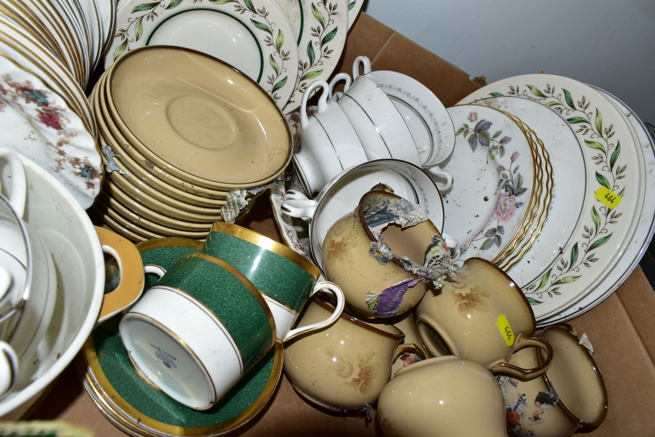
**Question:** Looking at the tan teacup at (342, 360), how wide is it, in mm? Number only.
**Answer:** 84

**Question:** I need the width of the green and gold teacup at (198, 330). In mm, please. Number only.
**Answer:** 81

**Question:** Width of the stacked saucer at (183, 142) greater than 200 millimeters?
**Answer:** nope

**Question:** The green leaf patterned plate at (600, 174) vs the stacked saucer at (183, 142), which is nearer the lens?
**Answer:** stacked saucer

